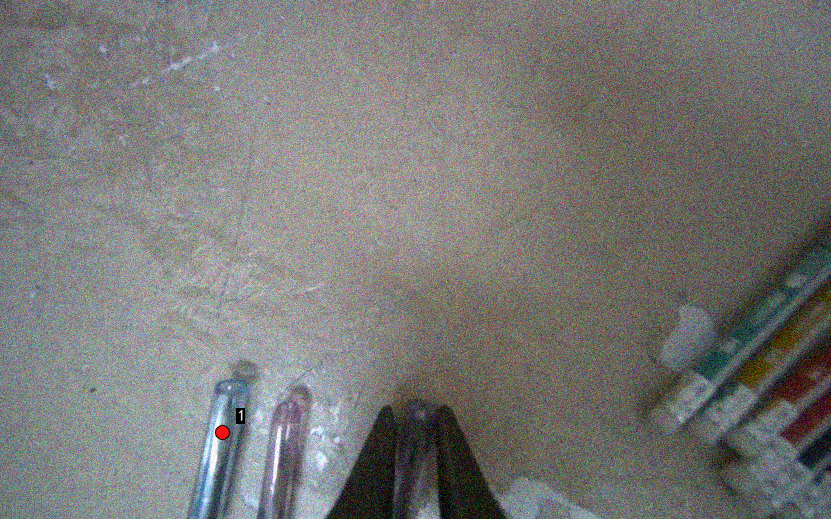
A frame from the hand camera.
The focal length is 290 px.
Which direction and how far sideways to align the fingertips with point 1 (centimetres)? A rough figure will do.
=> Roughly 6 centimetres to the left.
